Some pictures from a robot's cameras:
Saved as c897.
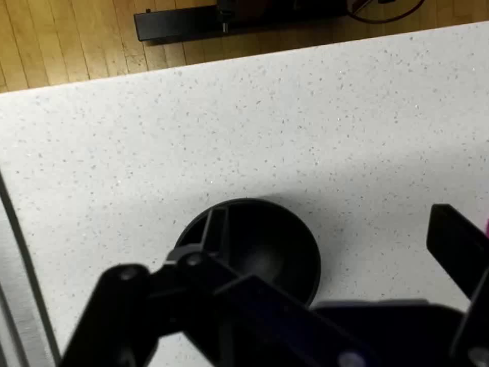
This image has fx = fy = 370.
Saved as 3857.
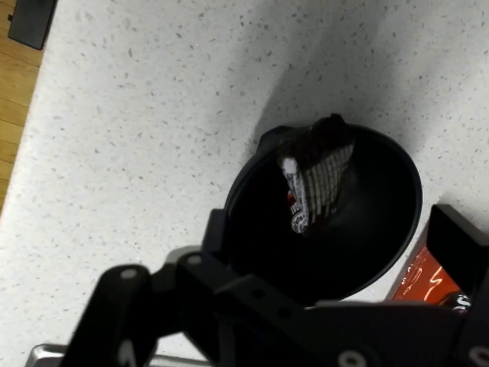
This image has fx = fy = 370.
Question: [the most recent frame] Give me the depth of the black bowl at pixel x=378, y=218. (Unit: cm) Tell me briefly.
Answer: Maybe 25.0 cm.

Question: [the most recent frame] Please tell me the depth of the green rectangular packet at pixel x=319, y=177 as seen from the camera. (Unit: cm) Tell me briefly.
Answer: Depth: 19.3 cm.

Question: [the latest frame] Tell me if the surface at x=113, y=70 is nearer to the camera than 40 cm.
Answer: yes

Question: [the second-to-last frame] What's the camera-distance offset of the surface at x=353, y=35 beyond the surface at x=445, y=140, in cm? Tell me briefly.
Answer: The gap is 82.8 cm.

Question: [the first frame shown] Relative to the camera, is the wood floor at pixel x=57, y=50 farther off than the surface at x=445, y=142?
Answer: yes

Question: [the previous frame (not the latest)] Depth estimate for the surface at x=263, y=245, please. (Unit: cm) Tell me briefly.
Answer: Somewhere near 35.2 cm.

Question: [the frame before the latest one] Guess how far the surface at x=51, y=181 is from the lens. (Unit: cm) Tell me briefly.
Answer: 33.2 cm from the camera.

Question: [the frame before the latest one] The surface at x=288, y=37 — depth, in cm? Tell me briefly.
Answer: Depth: 116.4 cm.

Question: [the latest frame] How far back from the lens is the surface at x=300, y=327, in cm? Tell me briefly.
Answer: It's 7.7 cm away.

